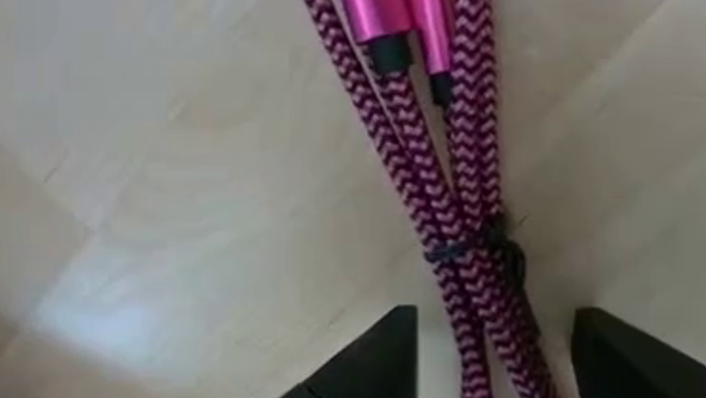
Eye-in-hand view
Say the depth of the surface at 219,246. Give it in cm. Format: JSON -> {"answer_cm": 10.5}
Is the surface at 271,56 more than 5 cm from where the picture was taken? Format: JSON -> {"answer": true}
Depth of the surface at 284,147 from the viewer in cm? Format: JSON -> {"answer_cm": 9.8}
